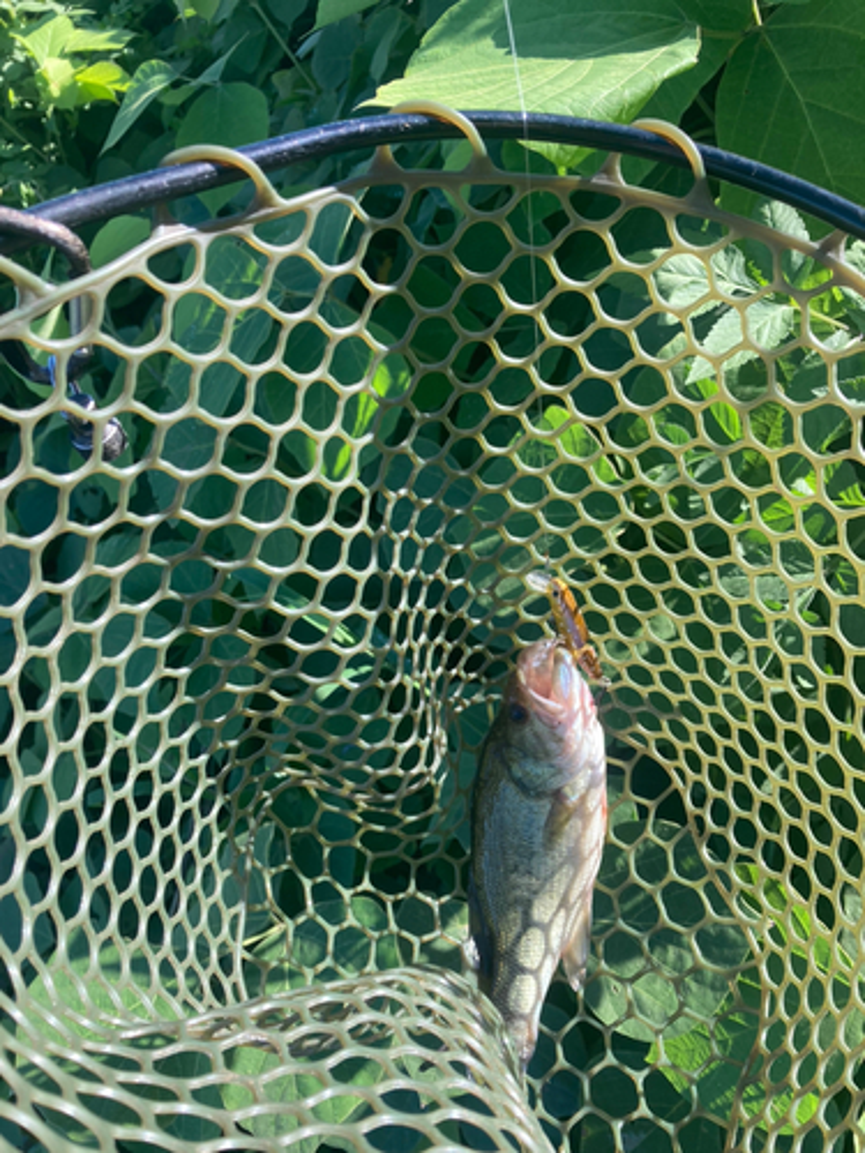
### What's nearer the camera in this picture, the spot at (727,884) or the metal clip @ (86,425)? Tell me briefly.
The metal clip @ (86,425).

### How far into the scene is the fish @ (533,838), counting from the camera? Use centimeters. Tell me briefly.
Depth: 66.0 cm.

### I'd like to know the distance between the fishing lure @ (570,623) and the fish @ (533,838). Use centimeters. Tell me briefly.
Straight line: 10.1 cm.

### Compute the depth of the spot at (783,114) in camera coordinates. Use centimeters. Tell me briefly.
The spot at (783,114) sits about 64.1 cm away.

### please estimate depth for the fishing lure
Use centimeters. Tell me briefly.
Around 62.8 cm.

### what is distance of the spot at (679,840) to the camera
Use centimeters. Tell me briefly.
I'd say 71.0 cm.

